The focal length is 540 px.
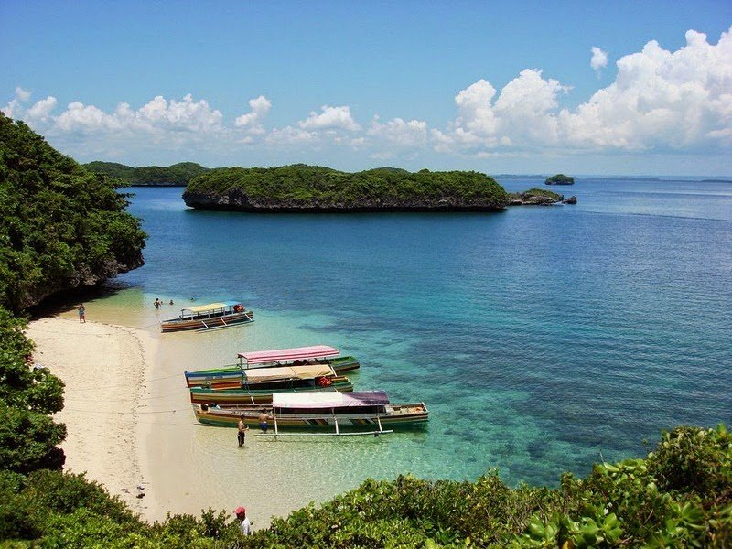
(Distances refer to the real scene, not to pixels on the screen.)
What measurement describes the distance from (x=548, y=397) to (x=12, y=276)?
93.2ft

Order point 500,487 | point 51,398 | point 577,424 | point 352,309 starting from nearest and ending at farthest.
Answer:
point 500,487 → point 51,398 → point 577,424 → point 352,309

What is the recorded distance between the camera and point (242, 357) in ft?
94.4

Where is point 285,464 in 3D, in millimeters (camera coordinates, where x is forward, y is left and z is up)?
(20625, 3034, -7194)

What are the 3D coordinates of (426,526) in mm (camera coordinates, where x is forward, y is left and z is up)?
(10562, -1181, -4891)

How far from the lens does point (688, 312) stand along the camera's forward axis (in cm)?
3872

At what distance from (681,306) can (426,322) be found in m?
19.2

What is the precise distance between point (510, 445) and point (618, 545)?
1562 centimetres

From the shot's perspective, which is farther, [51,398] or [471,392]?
[471,392]

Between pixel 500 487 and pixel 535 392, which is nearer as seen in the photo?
pixel 500 487

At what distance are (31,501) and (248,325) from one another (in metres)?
27.6

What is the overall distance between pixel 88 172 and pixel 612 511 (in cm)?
5055

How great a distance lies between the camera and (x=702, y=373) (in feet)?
92.0

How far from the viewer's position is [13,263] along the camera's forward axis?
1219 inches

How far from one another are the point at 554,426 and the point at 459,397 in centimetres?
459

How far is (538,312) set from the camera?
3950 cm

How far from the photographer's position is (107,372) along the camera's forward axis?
28.4 metres

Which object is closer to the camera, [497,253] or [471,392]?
[471,392]

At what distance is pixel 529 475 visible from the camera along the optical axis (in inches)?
779

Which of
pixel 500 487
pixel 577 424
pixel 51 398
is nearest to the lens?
pixel 500 487

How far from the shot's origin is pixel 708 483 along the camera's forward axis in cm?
807

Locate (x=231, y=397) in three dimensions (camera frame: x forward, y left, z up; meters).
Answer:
(25.27, 6.22, -5.71)

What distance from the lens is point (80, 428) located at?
868 inches
